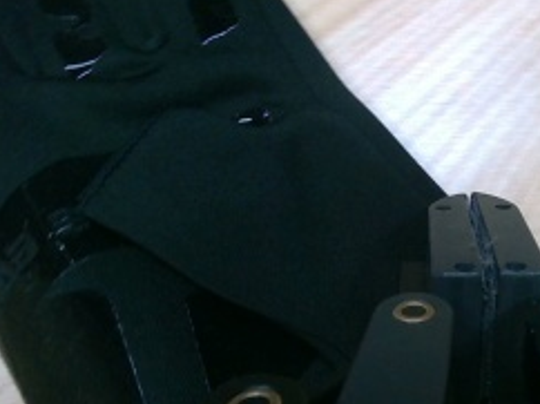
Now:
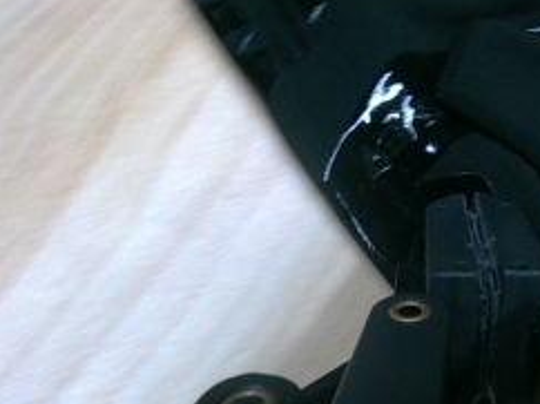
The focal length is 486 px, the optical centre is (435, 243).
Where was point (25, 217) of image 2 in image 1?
hidden
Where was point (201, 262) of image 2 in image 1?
out of view
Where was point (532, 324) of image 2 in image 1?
on the gripper
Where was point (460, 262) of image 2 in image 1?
on the gripper
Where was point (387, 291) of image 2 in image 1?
out of view
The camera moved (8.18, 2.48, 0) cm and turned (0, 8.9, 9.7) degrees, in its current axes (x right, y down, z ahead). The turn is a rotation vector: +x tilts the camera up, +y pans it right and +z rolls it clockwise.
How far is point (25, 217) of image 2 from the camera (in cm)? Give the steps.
In image 1: hidden, so can't triangulate
Estimated depth: about 11.1 cm
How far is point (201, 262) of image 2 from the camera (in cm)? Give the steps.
In image 1: out of view, so can't triangulate
Estimated depth: about 11.2 cm
